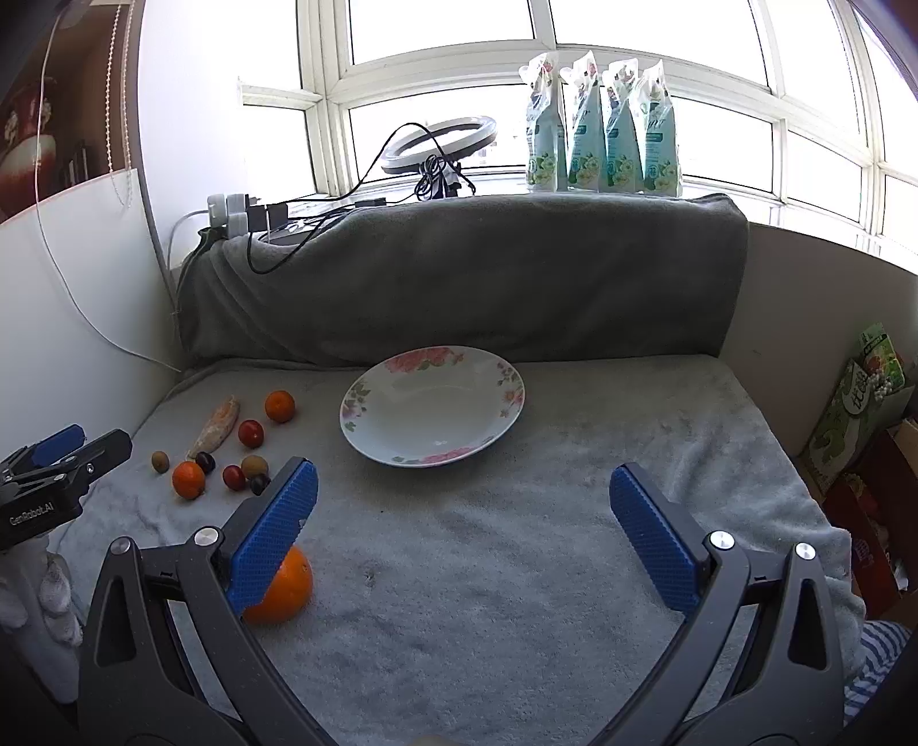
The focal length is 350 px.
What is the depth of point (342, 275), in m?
0.371
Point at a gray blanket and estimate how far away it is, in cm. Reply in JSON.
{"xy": [521, 278], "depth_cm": 36.8}
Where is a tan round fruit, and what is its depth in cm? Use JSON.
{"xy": [253, 465], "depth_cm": 28.5}
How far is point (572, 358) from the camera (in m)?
0.414
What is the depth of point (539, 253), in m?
0.350
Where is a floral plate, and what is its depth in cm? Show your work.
Location: (431, 405)
Edges: (341, 428), (522, 383)
Size in the image = sqrt((522 - 341)^2 + (428 - 383)^2) = 187 px
Real size: about 17.7 cm
Depth = focal length * real size / size in the image = 350 * 17.7 / 187 = 33.1 cm
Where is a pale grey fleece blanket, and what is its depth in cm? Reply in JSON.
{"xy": [482, 604], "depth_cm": 18.5}
